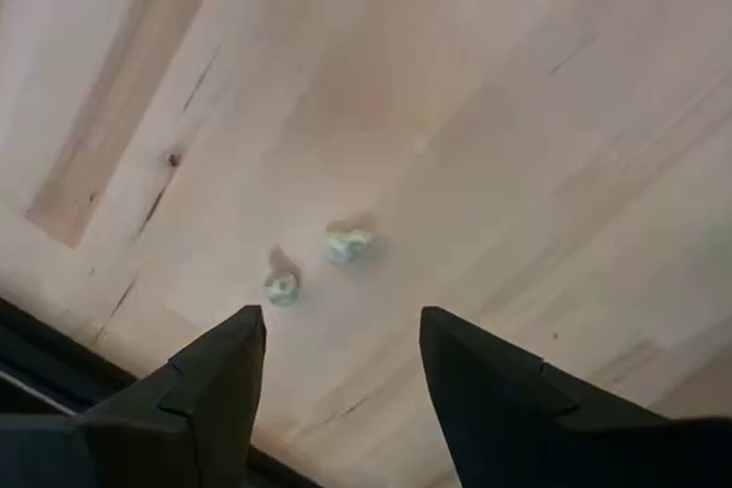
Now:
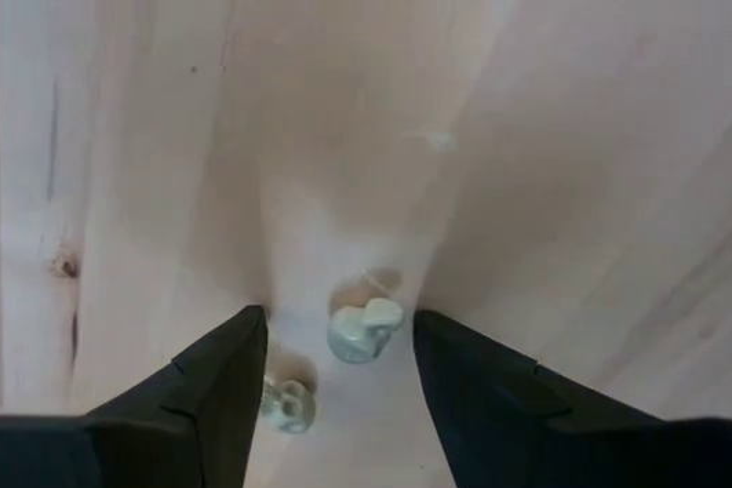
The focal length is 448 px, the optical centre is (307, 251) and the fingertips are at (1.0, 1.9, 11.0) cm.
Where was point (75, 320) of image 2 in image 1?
[161, 193]
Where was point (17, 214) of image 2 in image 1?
[157, 113]
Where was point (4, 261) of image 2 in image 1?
[132, 144]
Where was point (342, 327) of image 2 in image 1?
[332, 241]
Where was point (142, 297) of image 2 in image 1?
[213, 191]
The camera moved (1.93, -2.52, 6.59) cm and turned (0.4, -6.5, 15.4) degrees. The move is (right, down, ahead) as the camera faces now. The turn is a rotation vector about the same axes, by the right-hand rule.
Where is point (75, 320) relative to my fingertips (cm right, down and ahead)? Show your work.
In image 1: (161, 193)
Lens distortion: small
Without the rotation = (161, 193) rotated by (-0.4, 6.5, -15.4) degrees = (206, 231)
Parallax in x = 206 - 75 = 131 px
Pixels from centre = 206 - 307 = -101 px
Depth = (focal length × move right - pixels from centre × move ahead) / parallax = (448 × 1.93 - (-101) × 6.59) / 131 = (864.64 - (-665.59)) / 131 = 1530.23 / 131 = 11.7 cm
Right of the camera = (x - centre x) × depth / focal length = (75 - 307) × 11.7 / 448 = -6.1 cm
Down from the camera = (y - centre y) × depth / focal length = (320 - 251) × 11.7 / 448 = 1.8 cm
Offset = (right, down, depth) - fingertips = (-6.1, 1.8, 11.7) - (1.0, 1.9, 11.0) = (-7.1, -0.1, 0.7) cm
Is that point where the fingertips would close? no
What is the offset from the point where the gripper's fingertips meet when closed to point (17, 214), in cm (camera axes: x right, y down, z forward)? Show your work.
In image 1: (157, 113)
Lens distortion: small
Without the rotation = (157, 113) rotated by (-0.4, 6.5, -15.4) degrees = (182, 158)
Parallax in x = 182 - 17 = 165 px
Pixels from centre = 182 - 307 = -125 px
Depth = (focal length × move right - pixels from centre × move ahead) / parallax = (448 × 1.93 - (-125) × 6.59) / 165 = (864.64 - (-823.75)) / 165 = 1688.39 / 165 = 10.2 cm
Right of the camera = (x - centre x) × depth / focal length = (17 - 307) × 10.2 / 448 = -6.6 cm
Down from the camera = (y - centre y) × depth / focal length = (214 - 251) × 10.2 / 448 = -0.8 cm
Offset = (right, down, depth) - fingertips = (-6.6, -0.8, 10.2) - (1.0, 1.9, 11.0) = (-7.6, -2.7, -0.8) cm
Is that point where the fingertips would close? no
